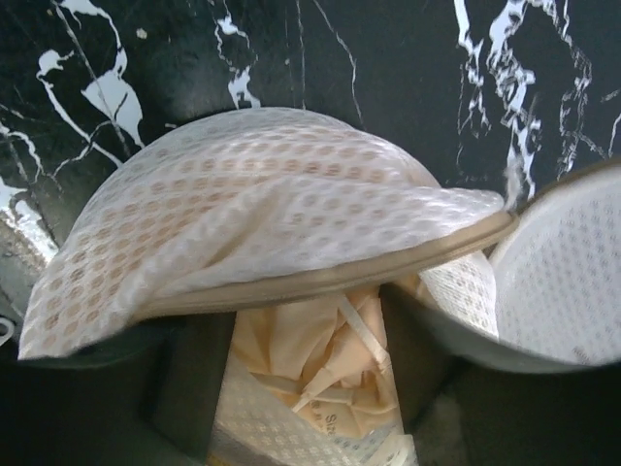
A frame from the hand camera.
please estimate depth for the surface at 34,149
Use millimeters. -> About 119 mm
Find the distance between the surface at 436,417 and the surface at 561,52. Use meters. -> About 0.204 m
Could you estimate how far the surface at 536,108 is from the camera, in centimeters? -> About 20.1 cm
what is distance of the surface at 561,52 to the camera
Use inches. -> About 7.7 in
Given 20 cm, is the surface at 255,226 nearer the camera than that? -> Yes
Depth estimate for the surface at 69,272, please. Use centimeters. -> About 10.2 cm
